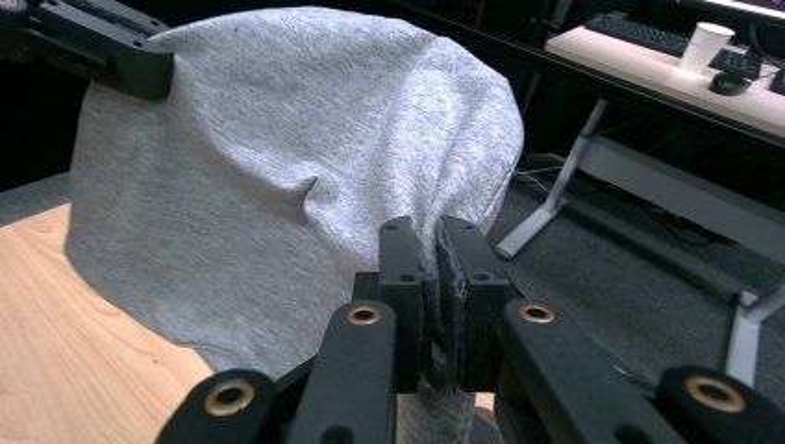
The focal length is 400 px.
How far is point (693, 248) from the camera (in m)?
1.658
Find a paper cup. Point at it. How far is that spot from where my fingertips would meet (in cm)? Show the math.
Where the fingertips would meet: at (423, 245), depth ≈ 11.2 cm
Paper cup: at (706, 45), depth ≈ 92.8 cm
Forward = object depth - fingertip depth = 92.8 - 11.2 = 81.6 cm
Right of the fingertips ≈ 72.2 cm
Down from the fingertips ≈ -41.6 cm
Straight-line distance = sqrt(forward^2 + right^2 + down^2) = sqrt(81.6^2 + 72.2^2 + (-41.6)^2) = 116.6 cm
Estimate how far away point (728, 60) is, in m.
0.994
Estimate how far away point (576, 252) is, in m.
1.543
